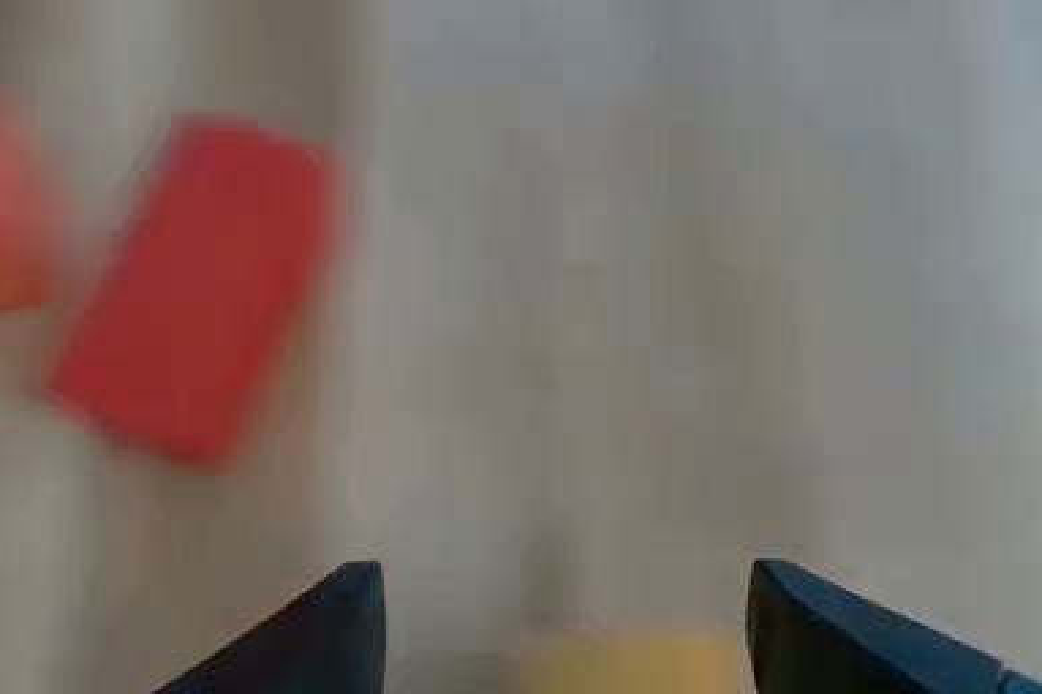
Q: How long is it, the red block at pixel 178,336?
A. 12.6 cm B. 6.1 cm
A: B. 6.1 cm
